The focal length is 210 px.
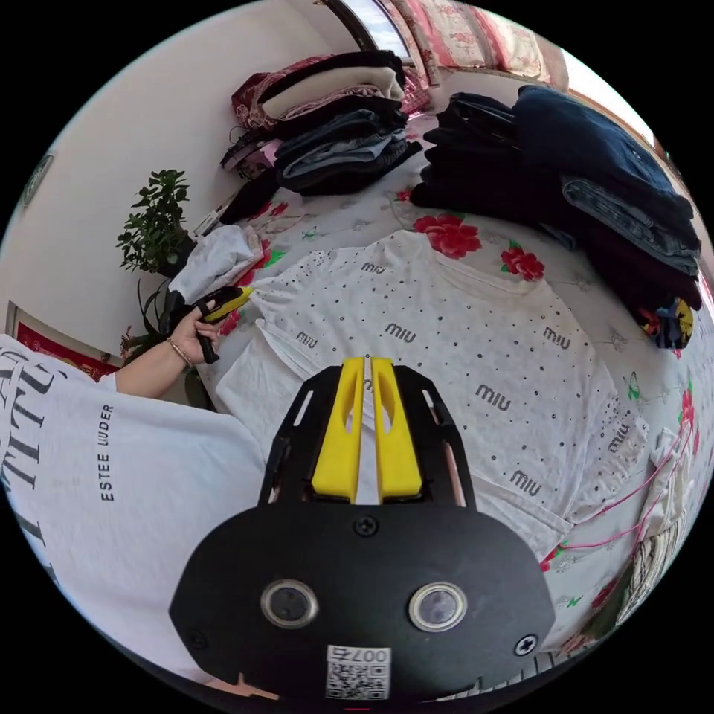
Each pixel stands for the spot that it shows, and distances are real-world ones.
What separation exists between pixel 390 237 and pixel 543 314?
1.137 feet

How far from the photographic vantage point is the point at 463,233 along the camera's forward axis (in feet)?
1.308

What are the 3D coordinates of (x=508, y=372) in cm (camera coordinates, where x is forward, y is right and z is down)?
(28.4, 24.0, 1.2)

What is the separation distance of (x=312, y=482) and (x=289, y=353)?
0.394m

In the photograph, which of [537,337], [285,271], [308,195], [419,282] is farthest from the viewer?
[308,195]

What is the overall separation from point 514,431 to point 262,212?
3.915ft

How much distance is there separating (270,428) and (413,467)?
1.277ft

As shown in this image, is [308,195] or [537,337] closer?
[537,337]

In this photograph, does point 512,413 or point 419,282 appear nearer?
point 512,413

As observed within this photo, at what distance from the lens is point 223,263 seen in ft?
1.736

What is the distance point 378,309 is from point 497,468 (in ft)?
1.121

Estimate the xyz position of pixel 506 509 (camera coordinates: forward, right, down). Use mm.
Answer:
(220, 222, 217)

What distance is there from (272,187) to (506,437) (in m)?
1.321

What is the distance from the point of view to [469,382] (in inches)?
11.87

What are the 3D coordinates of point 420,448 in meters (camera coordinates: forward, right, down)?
(0.069, 0.022, 0.030)

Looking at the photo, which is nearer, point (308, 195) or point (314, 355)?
point (314, 355)

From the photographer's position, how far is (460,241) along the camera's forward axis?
395mm

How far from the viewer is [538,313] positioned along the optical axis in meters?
0.286

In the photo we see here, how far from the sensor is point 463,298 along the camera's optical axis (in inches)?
13.61

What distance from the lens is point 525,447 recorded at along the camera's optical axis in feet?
0.789

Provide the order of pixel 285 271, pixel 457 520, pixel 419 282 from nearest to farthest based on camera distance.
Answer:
1. pixel 457 520
2. pixel 419 282
3. pixel 285 271

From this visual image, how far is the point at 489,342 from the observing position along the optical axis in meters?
0.309

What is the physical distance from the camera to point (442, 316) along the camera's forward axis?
0.350 metres
